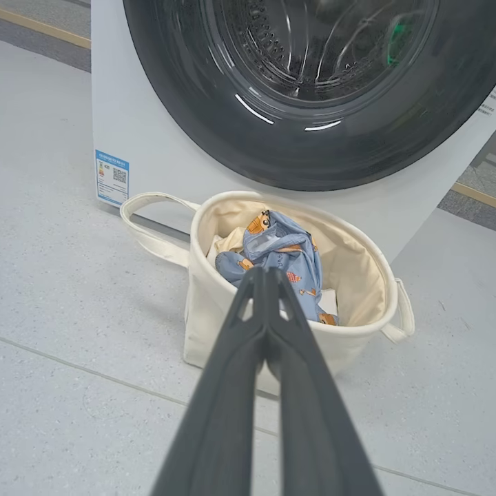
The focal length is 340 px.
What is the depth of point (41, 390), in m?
0.455
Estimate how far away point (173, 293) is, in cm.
64.1
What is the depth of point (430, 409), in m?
0.624
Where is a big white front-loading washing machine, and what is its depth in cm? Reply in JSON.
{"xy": [322, 102], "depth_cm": 50.7}
